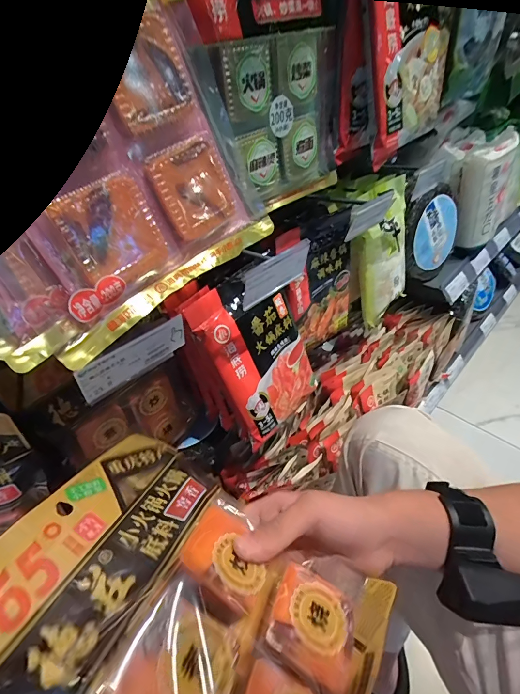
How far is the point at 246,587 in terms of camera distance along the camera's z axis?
0.751 feet

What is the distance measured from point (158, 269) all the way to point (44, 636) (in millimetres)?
221

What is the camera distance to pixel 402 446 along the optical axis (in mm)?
383

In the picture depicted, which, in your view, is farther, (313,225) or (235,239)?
(313,225)

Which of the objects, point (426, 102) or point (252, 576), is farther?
point (426, 102)

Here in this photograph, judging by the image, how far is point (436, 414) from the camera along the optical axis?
1048 millimetres

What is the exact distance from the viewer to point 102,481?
0.26 meters

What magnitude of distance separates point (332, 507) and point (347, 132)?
16.81 inches

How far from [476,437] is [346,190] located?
2.597ft

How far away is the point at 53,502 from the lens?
0.767 ft

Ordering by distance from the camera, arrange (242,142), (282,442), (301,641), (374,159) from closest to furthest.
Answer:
(301,641) → (242,142) → (374,159) → (282,442)

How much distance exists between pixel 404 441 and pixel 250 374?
0.20 m

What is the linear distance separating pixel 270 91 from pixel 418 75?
0.20 metres

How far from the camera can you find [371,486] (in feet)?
1.31

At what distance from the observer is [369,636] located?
243 mm

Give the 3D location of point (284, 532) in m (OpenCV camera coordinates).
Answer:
(0.018, 0.133, 0.257)

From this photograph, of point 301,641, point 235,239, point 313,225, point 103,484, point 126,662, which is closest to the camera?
point 126,662

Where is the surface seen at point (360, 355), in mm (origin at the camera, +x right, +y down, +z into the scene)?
(227, 19, 805)

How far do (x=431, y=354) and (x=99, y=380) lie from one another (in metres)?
0.72

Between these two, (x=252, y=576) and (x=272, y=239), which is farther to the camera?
(x=272, y=239)

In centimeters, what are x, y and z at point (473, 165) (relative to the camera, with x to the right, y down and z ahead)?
(44.6, -37.7, 74.9)

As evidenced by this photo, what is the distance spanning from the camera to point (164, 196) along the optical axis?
25.1 centimetres

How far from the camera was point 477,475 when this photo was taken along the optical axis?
0.36 metres
